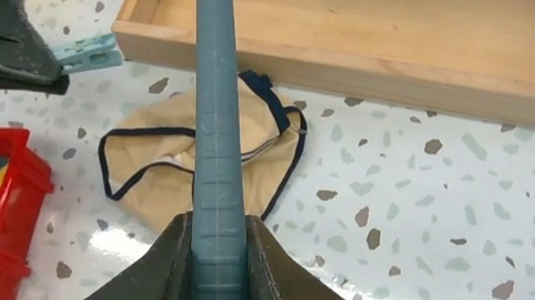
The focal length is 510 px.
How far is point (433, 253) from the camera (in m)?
0.458
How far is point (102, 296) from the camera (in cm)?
8.7
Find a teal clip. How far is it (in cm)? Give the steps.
Location: (89, 54)
Opposite edges: (58, 60), (117, 48)
Size in pixels = √((117 − 58)² + (60 − 48)²) = 60 px
True size ≈ 3.9 cm
Depth = focal length × true size ÷ size in pixels = 510 × 3.9 ÷ 60 = 33.1 cm
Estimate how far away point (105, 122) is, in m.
0.562
